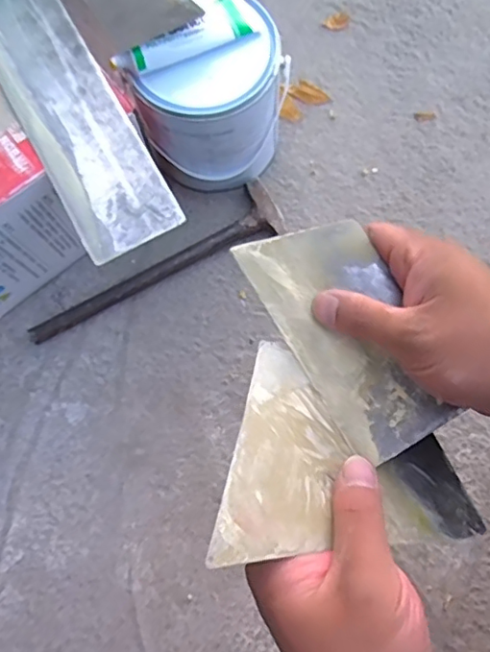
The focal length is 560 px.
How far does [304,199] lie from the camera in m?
0.68

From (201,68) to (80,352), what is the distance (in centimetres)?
33.9

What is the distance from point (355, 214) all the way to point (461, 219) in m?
0.13

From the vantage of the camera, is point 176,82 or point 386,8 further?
point 386,8

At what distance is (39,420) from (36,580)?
0.16 meters

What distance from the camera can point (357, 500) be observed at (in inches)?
10.63

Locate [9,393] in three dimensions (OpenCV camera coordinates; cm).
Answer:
(-26.5, 7.5, 64.7)

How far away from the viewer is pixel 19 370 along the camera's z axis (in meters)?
0.65

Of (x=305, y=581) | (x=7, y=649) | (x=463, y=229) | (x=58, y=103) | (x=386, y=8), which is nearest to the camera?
(x=305, y=581)

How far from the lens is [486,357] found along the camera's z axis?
0.862 ft

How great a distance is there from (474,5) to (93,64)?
52.7cm

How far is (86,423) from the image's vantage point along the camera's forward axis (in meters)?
0.64

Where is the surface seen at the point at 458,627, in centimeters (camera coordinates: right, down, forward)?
(21.4, 30.1, 57.2)

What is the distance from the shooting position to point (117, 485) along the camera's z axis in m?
0.62

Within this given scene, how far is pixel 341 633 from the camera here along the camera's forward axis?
243mm

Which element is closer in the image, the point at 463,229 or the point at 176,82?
the point at 176,82

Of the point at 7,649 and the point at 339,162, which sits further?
the point at 339,162

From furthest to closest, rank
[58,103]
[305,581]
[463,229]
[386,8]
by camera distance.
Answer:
[386,8]
[463,229]
[58,103]
[305,581]

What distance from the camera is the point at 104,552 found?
23.54 inches

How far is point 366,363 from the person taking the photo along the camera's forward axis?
312 mm

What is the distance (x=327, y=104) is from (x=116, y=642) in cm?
65.8

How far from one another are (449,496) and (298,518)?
11.1cm

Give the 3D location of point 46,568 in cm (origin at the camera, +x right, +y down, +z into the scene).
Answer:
(-20.5, 25.1, 60.5)
